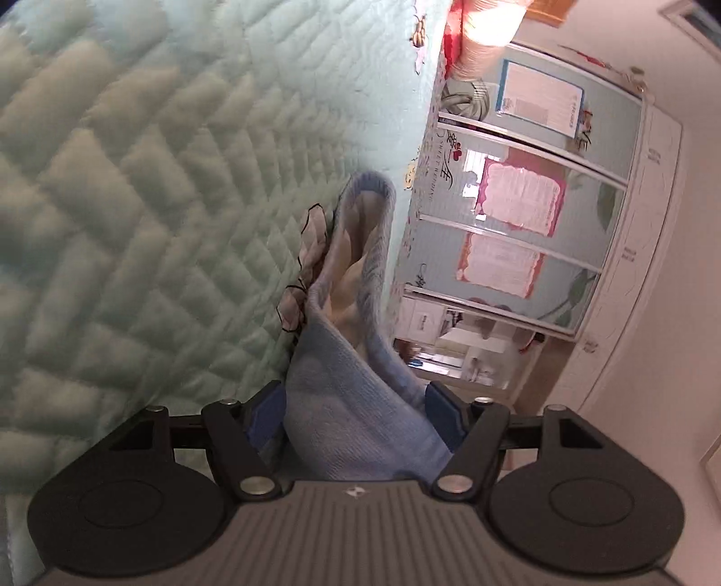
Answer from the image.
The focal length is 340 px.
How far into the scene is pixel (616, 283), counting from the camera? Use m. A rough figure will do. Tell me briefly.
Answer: Seen from the camera, pixel (616, 283) lies at a depth of 2.07m.
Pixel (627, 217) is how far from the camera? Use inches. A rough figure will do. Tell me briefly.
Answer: The range from the camera to pixel (627, 217) is 73in.
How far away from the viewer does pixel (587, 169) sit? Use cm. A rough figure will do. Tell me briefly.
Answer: The z-distance from the camera to pixel (587, 169) is 185cm.
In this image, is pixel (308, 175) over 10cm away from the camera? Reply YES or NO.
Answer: YES
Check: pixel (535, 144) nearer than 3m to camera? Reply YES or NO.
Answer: YES
